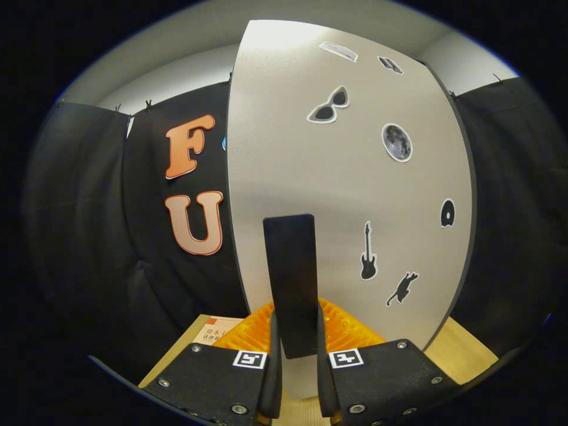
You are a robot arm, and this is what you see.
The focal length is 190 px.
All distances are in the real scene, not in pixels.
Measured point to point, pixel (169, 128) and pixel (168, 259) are 557 millimetres apart.
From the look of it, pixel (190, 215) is 604 millimetres from the camera.
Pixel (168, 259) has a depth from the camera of 593 millimetres.
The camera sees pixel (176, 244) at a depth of 603 millimetres.
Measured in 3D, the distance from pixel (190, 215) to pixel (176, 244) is 134 millimetres.
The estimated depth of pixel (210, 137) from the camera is 593 millimetres.
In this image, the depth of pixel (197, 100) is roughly 581 millimetres.
